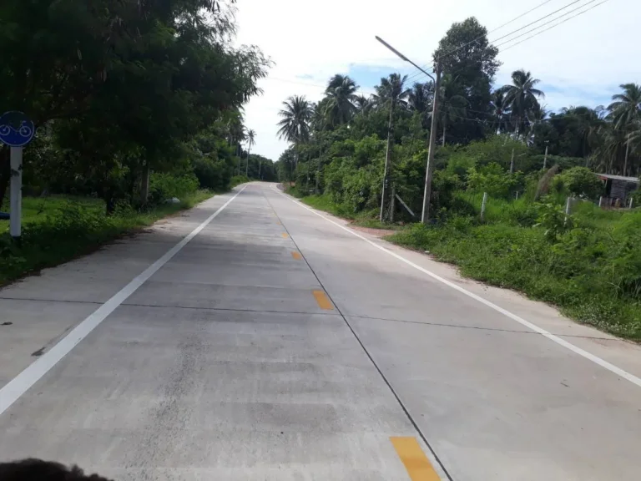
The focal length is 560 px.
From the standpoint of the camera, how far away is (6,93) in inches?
392

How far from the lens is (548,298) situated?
10773 millimetres

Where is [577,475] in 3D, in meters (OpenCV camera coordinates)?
(1.76, 1.61, 3.87)

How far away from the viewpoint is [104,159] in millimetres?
14875

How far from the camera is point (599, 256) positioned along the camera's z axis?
12.6m

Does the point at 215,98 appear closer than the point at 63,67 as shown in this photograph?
No

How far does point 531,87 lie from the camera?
72125 millimetres

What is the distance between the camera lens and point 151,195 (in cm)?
2697

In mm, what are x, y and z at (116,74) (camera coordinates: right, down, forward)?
(-4083, -3315, 11273)

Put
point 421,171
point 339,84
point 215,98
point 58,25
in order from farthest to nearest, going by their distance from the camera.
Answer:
point 339,84, point 421,171, point 215,98, point 58,25

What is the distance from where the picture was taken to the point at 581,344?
757cm

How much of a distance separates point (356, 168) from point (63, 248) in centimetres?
3167

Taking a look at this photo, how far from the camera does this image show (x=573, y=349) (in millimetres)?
7219

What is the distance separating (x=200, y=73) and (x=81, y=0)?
15.1ft

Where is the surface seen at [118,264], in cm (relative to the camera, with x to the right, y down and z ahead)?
(-386, 46, 1079)

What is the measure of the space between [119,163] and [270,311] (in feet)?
38.2

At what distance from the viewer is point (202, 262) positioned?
1184 cm

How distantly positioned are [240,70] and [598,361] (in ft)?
37.4

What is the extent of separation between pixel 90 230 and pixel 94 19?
621cm

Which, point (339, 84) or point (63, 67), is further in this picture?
point (339, 84)

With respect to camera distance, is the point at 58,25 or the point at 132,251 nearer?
the point at 58,25

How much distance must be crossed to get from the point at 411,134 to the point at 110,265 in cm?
4021

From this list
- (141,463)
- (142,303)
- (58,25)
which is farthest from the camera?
(58,25)
